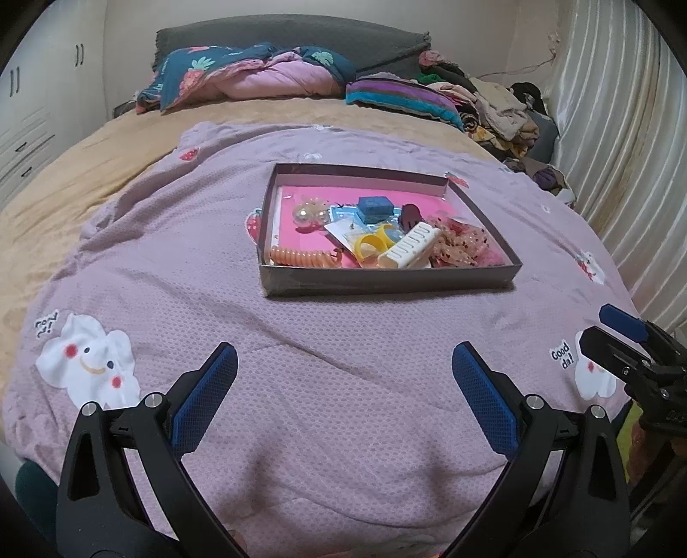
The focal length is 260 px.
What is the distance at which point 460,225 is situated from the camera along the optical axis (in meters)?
0.32

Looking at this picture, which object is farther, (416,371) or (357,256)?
(357,256)

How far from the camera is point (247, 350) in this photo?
19.7cm

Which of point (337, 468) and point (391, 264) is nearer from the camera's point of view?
point (337, 468)

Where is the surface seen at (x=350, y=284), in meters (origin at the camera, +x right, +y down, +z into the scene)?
(0.007, 0.009, 0.242)

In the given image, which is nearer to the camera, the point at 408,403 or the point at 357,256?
the point at 408,403

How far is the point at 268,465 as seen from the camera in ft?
0.45

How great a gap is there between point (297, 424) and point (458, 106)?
1854mm

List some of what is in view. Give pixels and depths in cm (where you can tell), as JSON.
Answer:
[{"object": "bed", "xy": [107, 180]}, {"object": "white hair clip", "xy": [410, 248], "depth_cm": 25.5}, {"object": "box", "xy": [387, 281], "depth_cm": 24.5}, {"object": "orange coil tie", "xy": [301, 256]}]

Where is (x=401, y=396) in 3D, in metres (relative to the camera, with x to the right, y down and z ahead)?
(0.045, 0.095, 0.187)

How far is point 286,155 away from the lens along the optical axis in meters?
0.46

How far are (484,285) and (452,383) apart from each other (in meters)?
0.14

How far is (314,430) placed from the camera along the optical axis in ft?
0.53

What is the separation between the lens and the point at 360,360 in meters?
0.21

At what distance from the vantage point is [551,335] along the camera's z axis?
0.807ft

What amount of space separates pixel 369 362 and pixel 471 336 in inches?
4.36

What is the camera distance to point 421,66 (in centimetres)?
151.4

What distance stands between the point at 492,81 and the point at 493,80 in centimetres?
1.4
